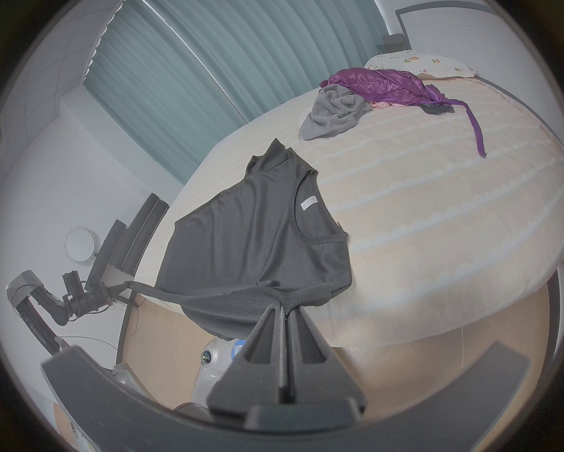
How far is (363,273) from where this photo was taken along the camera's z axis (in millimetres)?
172

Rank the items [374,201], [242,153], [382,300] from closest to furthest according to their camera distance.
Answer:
[382,300] → [374,201] → [242,153]

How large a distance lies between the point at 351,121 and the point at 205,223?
0.526m

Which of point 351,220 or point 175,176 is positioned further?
point 175,176

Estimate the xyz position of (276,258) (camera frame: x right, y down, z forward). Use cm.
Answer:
(-0.9, 5.4, 24.6)

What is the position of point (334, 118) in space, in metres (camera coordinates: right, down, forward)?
(0.141, -0.285, 0.340)

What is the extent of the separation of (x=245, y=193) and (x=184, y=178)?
2584mm

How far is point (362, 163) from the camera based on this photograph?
0.270m

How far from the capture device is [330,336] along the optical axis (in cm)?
16.0

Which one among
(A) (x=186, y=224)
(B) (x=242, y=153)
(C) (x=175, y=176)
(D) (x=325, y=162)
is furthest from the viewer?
(C) (x=175, y=176)

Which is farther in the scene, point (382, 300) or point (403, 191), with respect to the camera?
point (403, 191)

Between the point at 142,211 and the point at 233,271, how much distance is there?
2.379m

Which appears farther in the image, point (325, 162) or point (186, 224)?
point (186, 224)

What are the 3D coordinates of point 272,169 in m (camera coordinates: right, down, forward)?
(-0.026, -0.160, 0.417)

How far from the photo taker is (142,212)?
5.531 ft

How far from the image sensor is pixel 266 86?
115.1cm

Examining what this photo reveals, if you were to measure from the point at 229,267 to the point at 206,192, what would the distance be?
47.5 centimetres

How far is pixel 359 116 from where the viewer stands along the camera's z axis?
368 millimetres

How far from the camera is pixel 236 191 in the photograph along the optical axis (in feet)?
1.494

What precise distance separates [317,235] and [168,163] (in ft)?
9.284

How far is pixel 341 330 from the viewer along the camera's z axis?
155 millimetres

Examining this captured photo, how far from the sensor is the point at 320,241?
0.223 metres

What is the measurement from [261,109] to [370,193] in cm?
165.7
